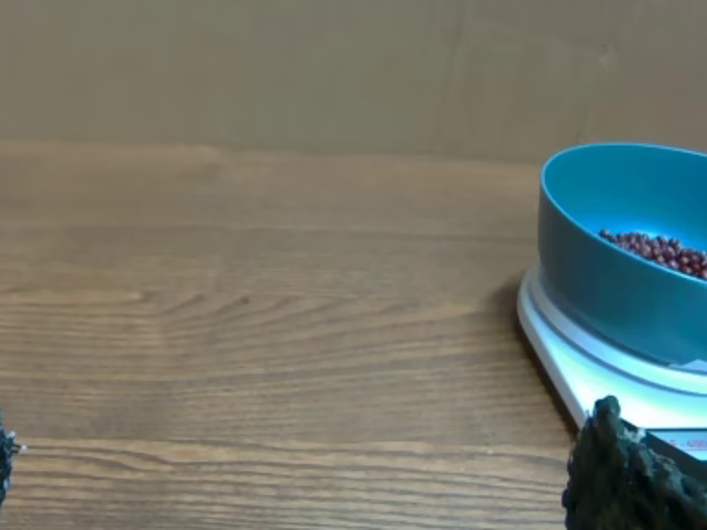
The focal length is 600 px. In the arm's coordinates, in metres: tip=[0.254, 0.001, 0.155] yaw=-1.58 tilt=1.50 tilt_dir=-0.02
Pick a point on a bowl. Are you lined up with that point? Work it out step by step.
Bowl: pixel (667, 291)
Where the gripper would land, going straight down: below the picture
Error right in the picture ≈ 0.172 m
Error up in the picture ≈ 0.154 m
Picture right, in the arm's axes = (cos(yaw), sin(yaw)) = (cos(-1.58), sin(-1.58)) = (-0.009, -1.000)
Picture up, in the arm's axes = (-sin(yaw), cos(yaw)) = (1.000, -0.009)
Move = error right × picture right + error up × picture up = 0.172 × (-0.009, -1.000) + 0.154 × (1.000, -0.009) = (0.152, -0.173) m
New position = tip + move = (0.254, 0.001) + (0.152, -0.173) = (0.406, -0.172) m
Distance to move = √(0.152² + (-0.173)²) = 0.230 m
Lined up (within 0.02 m)? 0.230 ≥ 0.02, so no
